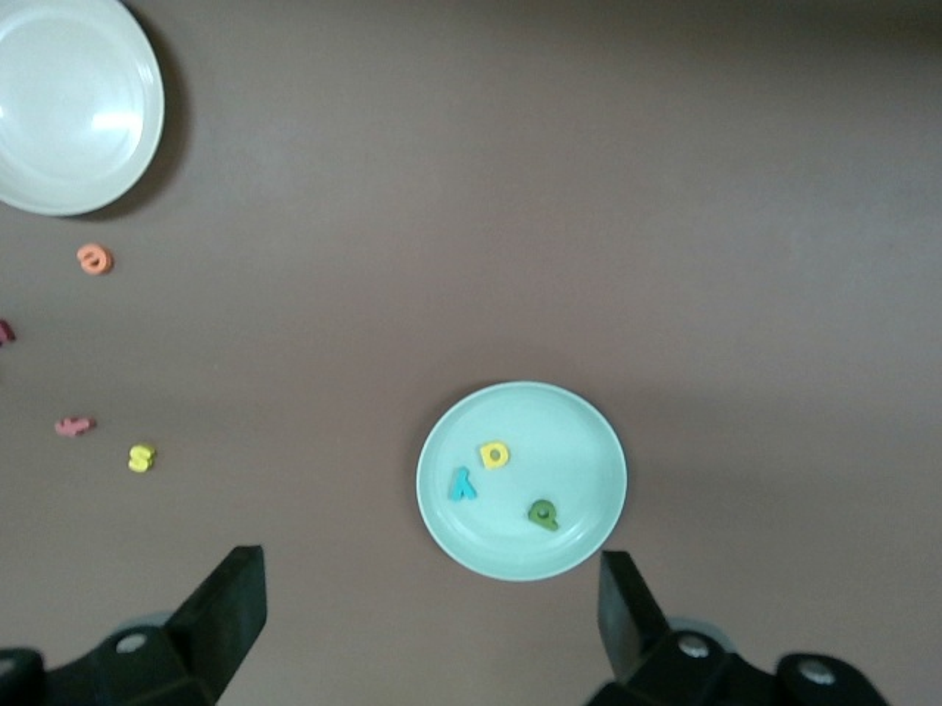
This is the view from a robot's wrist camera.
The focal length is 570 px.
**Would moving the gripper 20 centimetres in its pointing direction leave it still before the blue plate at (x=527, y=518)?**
Yep.

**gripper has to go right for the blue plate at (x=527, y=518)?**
Yep.

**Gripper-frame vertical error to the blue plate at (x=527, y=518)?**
14.9 centimetres down.

